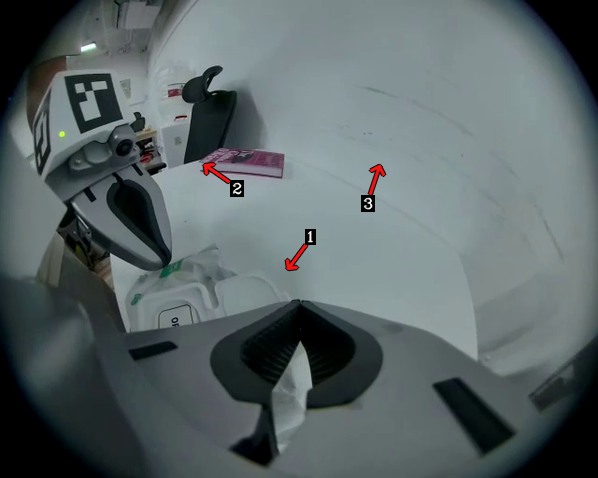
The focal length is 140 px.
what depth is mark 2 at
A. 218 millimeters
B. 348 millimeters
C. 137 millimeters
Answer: B
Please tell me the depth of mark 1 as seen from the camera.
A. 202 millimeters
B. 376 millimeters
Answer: A
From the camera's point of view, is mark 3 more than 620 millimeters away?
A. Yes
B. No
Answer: B
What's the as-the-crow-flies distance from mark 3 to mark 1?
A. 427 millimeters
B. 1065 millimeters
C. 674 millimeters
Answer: A
